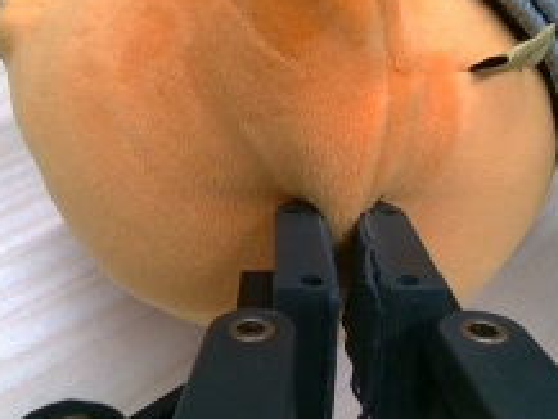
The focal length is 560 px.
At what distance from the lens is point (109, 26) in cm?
10.1

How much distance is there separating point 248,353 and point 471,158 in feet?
0.202

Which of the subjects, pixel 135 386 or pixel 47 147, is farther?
pixel 135 386

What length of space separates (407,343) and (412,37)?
0.065 m

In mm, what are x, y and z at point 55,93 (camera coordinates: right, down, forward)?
(-42, -22, 106)

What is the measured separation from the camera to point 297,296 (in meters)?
0.079

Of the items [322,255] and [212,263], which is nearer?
[322,255]

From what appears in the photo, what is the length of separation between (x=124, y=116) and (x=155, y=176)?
12 millimetres

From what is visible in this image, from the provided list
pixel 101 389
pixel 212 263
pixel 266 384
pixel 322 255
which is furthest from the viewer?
pixel 101 389

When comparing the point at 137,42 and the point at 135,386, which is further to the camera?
the point at 135,386

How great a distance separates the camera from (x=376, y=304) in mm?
79

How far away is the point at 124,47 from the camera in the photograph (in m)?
0.100

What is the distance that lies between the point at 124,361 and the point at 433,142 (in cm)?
11.7

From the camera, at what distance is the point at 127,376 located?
0.168m

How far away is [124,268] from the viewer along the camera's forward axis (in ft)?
0.383

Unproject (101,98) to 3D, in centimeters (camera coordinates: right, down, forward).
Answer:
(-3.2, -2.0, 10.2)

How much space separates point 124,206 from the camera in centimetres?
10.8

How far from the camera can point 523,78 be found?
119mm

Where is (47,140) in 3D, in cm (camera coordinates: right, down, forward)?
(-4.6, -1.4, 11.1)

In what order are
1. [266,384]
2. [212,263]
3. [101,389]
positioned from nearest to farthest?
[266,384], [212,263], [101,389]

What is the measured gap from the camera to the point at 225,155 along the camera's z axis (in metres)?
0.099

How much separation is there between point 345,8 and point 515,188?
0.182 feet
